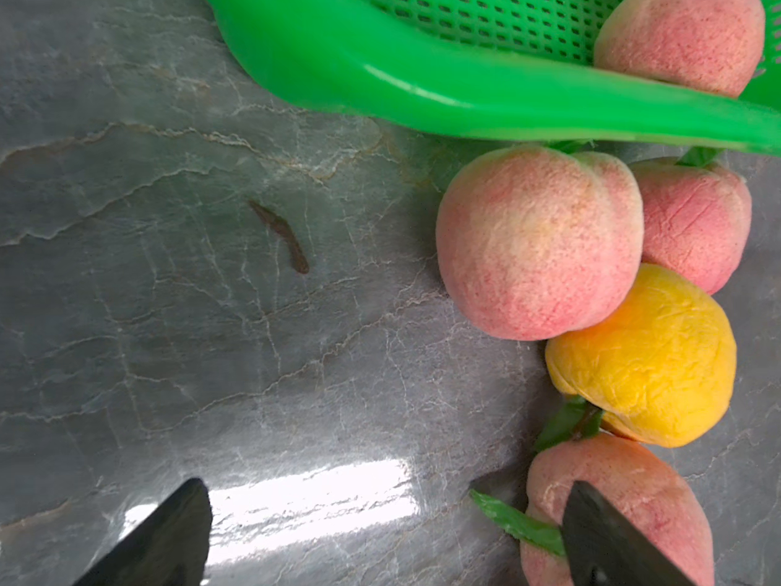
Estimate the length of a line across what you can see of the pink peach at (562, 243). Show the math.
True size ~ 7.4 cm
Edge pixels: (436, 243), (642, 243)
Size in pixels = 642 - 436 = 206 px
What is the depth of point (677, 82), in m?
0.194
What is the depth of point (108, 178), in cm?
13.1
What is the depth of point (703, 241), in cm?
19.2
